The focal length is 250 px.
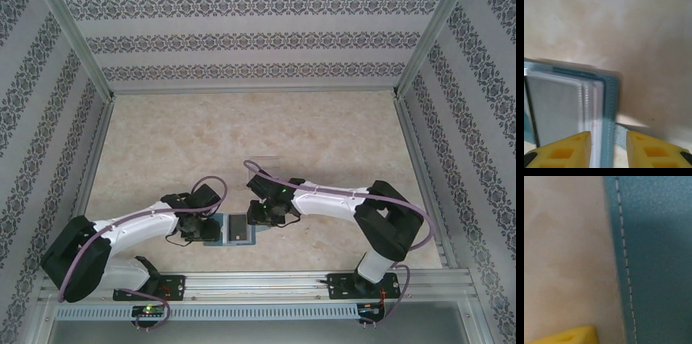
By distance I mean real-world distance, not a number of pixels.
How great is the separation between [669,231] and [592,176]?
0.03 metres

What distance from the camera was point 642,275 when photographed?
0.276 ft

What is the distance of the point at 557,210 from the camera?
78 millimetres

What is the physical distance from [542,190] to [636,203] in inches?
1.10

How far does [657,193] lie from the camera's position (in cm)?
7.4

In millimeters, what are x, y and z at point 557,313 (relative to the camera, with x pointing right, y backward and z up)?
(-17, -92, -19)

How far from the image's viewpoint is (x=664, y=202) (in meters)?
0.07

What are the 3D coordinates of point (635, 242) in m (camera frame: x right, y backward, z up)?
(0.009, -0.080, 0.006)

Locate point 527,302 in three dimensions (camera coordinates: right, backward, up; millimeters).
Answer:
(-27, -91, -14)

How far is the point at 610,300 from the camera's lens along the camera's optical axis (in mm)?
91

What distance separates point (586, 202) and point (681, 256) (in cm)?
3.6

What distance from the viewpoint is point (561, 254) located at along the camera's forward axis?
0.274 ft

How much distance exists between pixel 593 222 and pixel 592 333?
3.9cm

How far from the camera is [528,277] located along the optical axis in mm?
87

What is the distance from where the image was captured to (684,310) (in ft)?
0.30

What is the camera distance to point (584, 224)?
0.08 metres

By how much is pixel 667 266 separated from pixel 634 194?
27mm

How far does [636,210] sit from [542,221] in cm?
2.9
